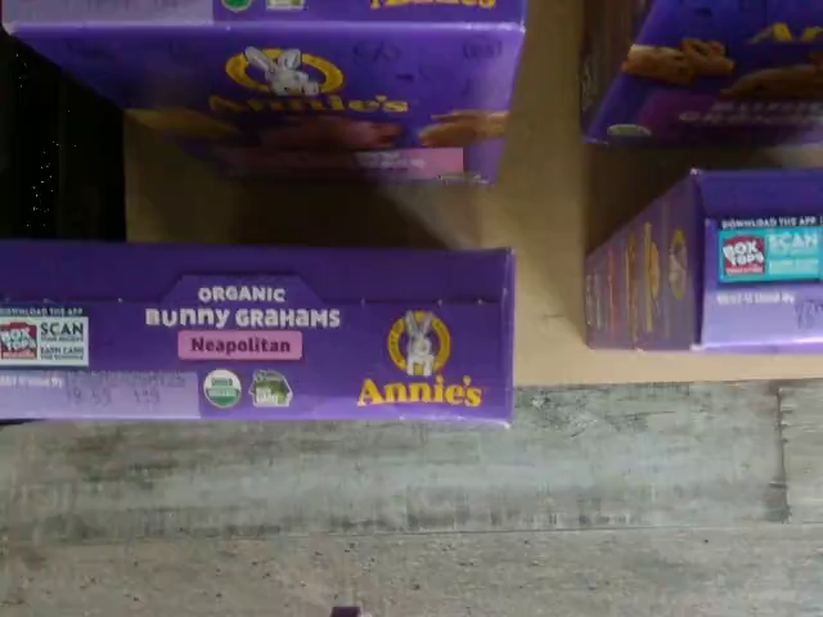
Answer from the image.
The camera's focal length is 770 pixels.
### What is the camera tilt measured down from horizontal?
83 deg

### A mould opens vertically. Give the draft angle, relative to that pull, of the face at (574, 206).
89 deg

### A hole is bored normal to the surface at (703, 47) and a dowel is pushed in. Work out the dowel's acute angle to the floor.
1 deg

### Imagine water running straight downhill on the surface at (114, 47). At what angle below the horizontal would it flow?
88 deg

